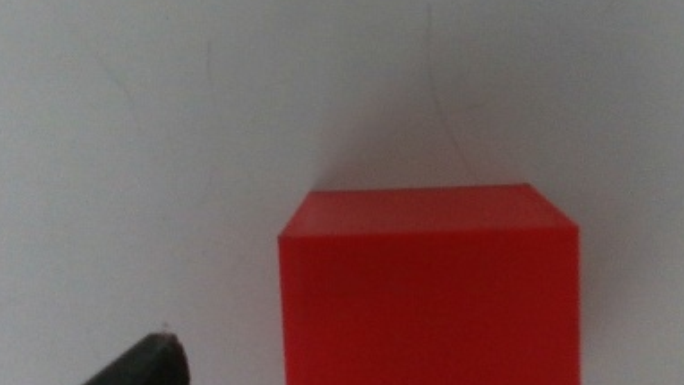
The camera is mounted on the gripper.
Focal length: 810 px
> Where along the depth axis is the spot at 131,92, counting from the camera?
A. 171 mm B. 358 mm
A.
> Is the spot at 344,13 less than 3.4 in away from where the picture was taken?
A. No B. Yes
A.
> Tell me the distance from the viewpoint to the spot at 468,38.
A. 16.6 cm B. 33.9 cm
A.
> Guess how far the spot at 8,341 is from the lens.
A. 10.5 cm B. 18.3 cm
B.
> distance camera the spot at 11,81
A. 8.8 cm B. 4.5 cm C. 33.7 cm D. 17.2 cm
D.
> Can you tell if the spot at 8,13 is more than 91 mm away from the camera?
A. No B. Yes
B.
